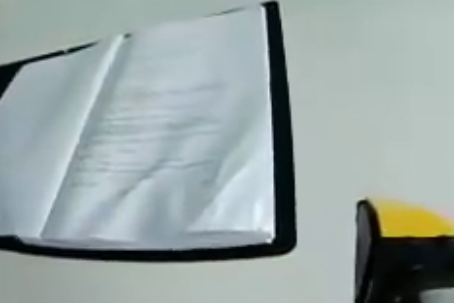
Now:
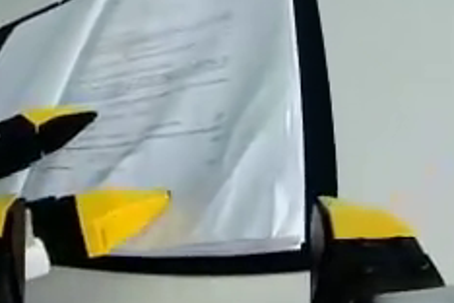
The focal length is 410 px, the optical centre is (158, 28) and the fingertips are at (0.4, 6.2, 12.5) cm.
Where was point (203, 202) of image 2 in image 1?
[201, 208]
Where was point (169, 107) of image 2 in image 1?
[174, 148]
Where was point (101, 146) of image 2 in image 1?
[120, 171]
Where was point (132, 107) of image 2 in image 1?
[144, 145]
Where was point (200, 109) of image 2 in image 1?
[198, 151]
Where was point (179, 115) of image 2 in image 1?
[182, 154]
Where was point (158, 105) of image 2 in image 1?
[164, 145]
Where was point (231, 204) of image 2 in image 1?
[222, 210]
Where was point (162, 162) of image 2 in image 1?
[169, 184]
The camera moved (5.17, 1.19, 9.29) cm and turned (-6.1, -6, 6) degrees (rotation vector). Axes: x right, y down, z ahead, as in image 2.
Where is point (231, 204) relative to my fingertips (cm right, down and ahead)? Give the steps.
Same point in image 1: (222, 210)
Lens distortion: too large to triangulate
Estimated depth ≈ 16.8 cm
Right of the camera ≈ 3.3 cm
Down from the camera ≈ 7.8 cm
From the fingertips = (right, down, depth) - fingertips = (3.3, 7.8, 16.8) - (0.4, 6.2, 12.5) = (2.9, 1.6, 4.3) cm
Would closing now pinch that exact spot? no
